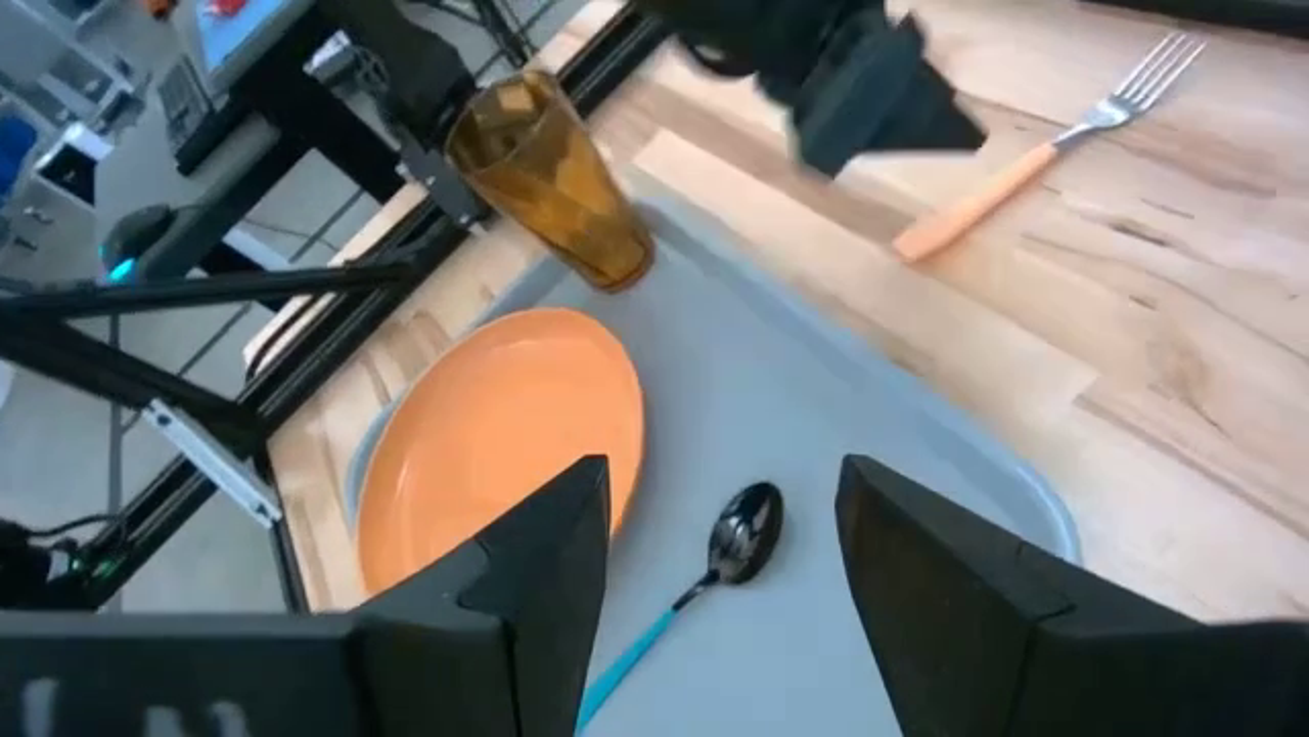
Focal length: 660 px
Q: Does moving the cup at column 520, row 150 a short way to the left in the image take it farther from the fork at column 1166, row 62?
A: Yes.
Q: Imagine a barrier running down the left edge of the frame. Which would be nearer to it sideways, the cup at column 520, row 150 or the fork at column 1166, row 62?
A: The cup.
